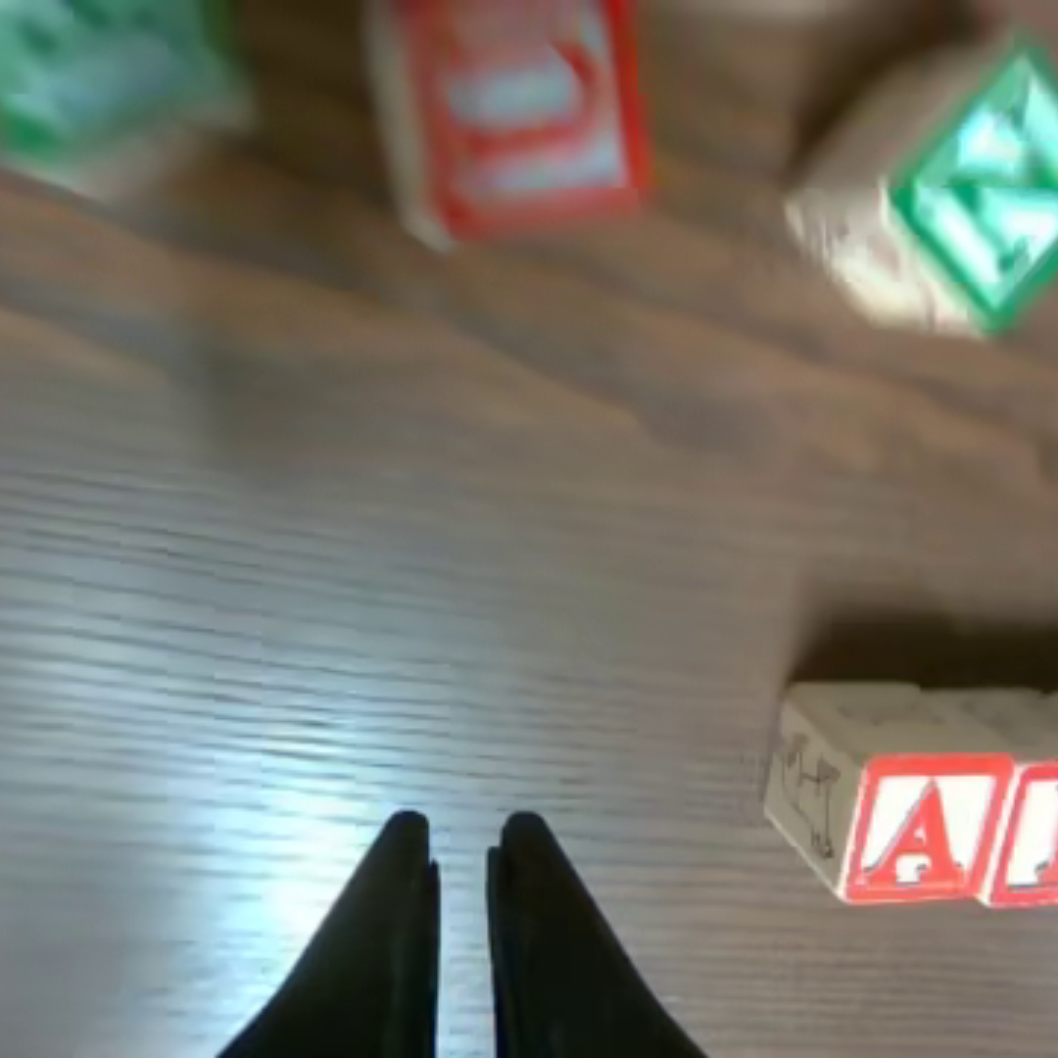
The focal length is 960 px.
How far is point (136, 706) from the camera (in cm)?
16.8
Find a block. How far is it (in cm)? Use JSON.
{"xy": [956, 195], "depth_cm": 13.6}
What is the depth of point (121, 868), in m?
0.176
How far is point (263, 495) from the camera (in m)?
0.162
